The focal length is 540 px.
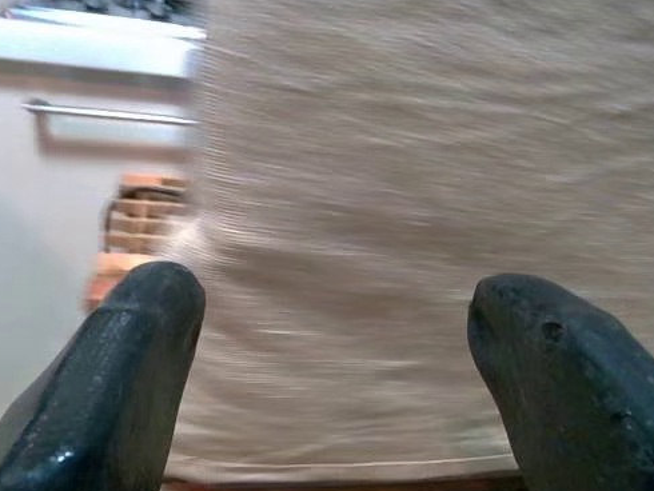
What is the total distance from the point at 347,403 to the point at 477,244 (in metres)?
0.100

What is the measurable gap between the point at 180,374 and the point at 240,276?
5.48 inches

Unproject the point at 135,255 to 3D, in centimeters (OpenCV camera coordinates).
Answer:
(-18.2, 1.1, 49.0)

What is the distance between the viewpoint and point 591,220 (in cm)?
24.7

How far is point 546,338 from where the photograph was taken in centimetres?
7.6

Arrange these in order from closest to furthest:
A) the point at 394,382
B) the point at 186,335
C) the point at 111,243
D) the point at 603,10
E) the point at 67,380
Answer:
1. the point at 67,380
2. the point at 186,335
3. the point at 603,10
4. the point at 394,382
5. the point at 111,243

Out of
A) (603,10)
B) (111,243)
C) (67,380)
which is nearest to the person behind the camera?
(67,380)

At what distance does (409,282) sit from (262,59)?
0.114 metres

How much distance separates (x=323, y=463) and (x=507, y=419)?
20.8 centimetres

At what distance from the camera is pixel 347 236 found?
0.225 meters

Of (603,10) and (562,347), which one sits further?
(603,10)

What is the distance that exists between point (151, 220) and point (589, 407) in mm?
552

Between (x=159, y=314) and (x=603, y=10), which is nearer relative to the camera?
(x=159, y=314)

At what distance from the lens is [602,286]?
26.6 centimetres

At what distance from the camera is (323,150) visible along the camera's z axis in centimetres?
20.7

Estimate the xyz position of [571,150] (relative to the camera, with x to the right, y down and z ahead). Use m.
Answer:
(0.102, -0.040, 0.228)

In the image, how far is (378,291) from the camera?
23.9 centimetres

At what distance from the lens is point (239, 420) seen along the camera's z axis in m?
0.256

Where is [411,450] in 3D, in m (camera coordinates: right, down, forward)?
(0.045, 0.112, 0.288)

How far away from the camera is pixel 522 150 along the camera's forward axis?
8.77 inches

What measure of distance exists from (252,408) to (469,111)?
0.166 meters

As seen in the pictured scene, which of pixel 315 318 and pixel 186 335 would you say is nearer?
pixel 186 335

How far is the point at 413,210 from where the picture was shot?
0.737 ft
